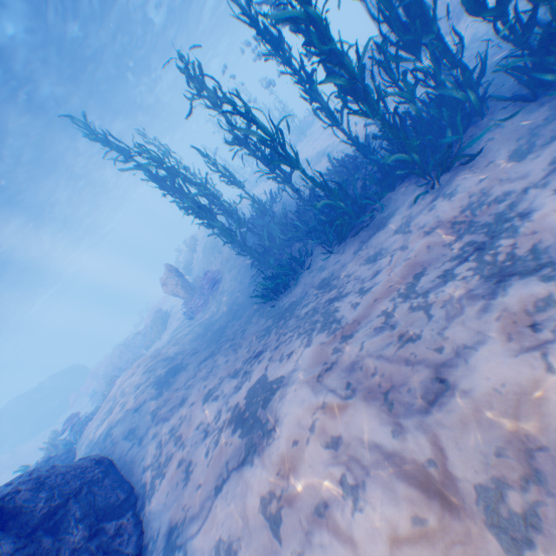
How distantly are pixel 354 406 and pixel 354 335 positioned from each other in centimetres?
111

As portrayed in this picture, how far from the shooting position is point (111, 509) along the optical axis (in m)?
5.32

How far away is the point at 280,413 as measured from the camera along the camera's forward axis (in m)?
3.84

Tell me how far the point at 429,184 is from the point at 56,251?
40.2 m

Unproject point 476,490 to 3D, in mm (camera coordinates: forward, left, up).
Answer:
(2293, -1637, -1752)

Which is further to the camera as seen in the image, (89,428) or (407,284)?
(89,428)

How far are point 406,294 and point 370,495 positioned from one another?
8.57ft

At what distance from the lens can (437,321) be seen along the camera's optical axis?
338cm

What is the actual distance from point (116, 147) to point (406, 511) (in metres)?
11.9

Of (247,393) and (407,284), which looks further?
(247,393)

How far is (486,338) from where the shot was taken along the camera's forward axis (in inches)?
116

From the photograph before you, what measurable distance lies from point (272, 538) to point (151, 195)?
7201 centimetres

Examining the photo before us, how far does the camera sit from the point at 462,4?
188 inches

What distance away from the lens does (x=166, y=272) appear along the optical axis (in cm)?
1614

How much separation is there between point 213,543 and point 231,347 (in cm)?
430

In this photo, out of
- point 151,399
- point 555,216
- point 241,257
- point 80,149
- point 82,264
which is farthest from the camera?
point 82,264

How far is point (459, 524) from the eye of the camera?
2279mm

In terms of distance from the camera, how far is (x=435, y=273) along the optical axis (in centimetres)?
421

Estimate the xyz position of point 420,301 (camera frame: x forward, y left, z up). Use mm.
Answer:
(3877, -1981, -321)

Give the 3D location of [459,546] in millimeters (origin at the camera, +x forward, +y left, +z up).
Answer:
(2227, -1451, -2154)

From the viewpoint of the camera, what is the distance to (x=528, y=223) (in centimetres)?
373

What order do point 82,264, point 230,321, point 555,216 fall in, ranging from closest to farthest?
point 555,216, point 230,321, point 82,264

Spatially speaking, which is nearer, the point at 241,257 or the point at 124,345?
the point at 241,257
